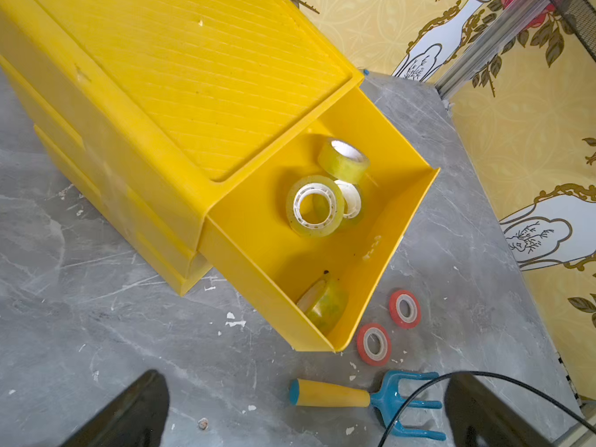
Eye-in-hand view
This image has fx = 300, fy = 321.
How far is the fingertip position from the blue-and-yellow plastic toy rake near column 329, row 394 (inches)? Leave out the unit.
11.4
